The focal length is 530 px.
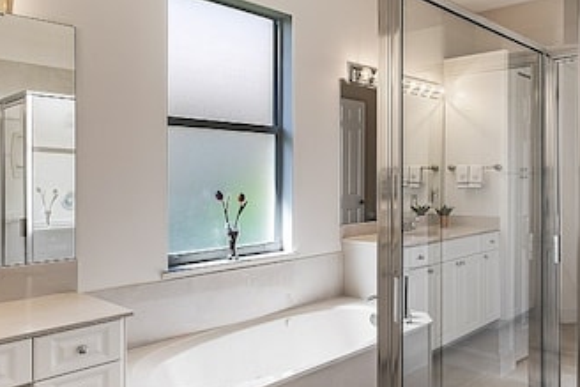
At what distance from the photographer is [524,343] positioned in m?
2.23

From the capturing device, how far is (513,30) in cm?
204

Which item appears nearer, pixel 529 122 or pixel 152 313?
pixel 529 122

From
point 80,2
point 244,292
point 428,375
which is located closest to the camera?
point 428,375

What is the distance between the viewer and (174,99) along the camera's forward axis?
3.14m

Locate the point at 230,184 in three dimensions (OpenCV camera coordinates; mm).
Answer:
(-353, -61, 3402)

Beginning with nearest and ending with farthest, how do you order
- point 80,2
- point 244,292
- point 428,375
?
point 428,375, point 80,2, point 244,292

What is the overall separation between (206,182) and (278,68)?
938 mm

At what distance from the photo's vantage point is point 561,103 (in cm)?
176

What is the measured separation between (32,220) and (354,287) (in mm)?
2173

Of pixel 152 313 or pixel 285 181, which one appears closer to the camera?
pixel 152 313

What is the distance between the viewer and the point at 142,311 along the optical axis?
287 cm

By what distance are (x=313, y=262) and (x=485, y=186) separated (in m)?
1.87

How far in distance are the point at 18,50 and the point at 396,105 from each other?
1690 mm

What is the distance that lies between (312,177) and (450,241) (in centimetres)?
177

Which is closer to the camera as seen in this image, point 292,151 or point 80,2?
point 80,2

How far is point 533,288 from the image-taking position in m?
2.21

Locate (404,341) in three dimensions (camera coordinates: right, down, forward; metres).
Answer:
(0.40, 0.51, 1.81)

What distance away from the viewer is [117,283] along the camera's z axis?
2.78 meters

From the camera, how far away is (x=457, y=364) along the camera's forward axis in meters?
1.99

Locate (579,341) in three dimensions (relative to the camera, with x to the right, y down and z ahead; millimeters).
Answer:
(731, 375, 1262)

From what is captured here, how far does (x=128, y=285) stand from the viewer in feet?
9.22

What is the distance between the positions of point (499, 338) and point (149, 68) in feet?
7.13
